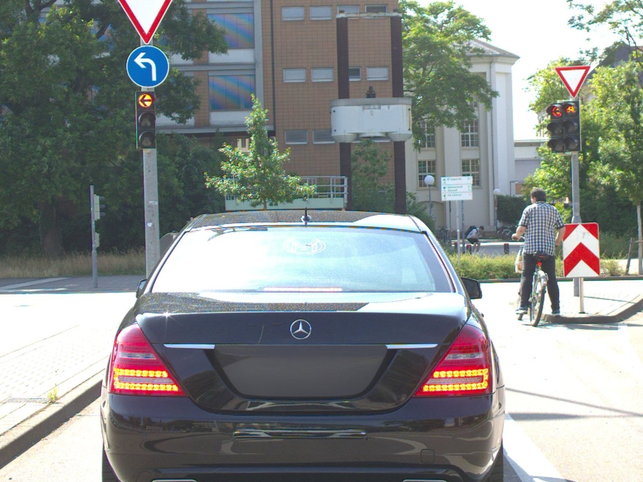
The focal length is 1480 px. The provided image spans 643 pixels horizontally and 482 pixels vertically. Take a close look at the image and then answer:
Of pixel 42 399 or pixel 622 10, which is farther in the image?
pixel 622 10

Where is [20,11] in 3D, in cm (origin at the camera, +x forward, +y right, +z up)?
(5765, -1169, 886)

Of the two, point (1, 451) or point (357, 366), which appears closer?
point (357, 366)

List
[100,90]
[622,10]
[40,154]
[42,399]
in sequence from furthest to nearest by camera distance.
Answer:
[622,10]
[100,90]
[40,154]
[42,399]

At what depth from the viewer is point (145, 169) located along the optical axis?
2390 inches

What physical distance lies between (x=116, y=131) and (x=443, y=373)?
55.1m

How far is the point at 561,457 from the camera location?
9.32 m

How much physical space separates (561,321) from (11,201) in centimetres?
4183

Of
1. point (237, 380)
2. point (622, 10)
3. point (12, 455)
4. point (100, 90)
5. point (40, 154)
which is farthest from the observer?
point (622, 10)

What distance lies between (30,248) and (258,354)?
2601 inches

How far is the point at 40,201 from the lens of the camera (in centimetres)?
5892

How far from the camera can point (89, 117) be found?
197 feet

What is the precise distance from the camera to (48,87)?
58296 mm

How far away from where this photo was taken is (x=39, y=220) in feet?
234

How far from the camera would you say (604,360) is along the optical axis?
15.4 m

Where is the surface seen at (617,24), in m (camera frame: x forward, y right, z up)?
(77.18, 15.54, 11.28)

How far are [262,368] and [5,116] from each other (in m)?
66.2

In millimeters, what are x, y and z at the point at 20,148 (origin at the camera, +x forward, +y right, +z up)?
(57800, -11732, 3558)

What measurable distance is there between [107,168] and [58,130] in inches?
97.6

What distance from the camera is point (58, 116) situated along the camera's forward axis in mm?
60276

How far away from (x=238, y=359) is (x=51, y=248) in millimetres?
59420

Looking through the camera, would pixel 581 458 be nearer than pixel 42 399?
Yes

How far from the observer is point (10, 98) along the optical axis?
231 feet
